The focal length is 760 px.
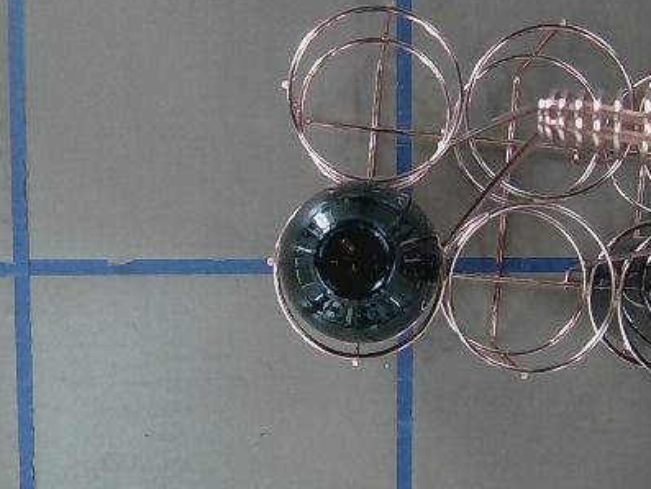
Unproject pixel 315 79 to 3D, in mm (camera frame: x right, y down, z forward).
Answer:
(-6, -104, 489)

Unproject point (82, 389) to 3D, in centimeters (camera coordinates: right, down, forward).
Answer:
(-15.4, 9.3, 50.2)

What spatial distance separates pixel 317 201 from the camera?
33.6 centimetres

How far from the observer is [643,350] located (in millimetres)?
453

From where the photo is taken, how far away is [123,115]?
498 millimetres

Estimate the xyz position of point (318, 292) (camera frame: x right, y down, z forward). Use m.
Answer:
(-0.003, 0.020, 0.312)

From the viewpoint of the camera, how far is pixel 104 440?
0.501 metres

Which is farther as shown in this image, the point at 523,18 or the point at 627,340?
the point at 523,18

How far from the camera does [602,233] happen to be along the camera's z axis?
0.473 metres

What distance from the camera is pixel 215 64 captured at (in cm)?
49.3

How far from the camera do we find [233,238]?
49.3 centimetres

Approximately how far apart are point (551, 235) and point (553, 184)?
0.107ft

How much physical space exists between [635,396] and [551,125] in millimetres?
358

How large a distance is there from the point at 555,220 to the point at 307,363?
18.2cm

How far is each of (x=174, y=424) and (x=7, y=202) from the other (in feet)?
0.573

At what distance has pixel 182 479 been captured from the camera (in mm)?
498

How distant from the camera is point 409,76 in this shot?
0.484 m

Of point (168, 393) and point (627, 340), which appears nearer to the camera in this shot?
point (627, 340)

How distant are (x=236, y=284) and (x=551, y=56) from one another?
247mm

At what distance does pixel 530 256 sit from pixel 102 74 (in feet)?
0.960
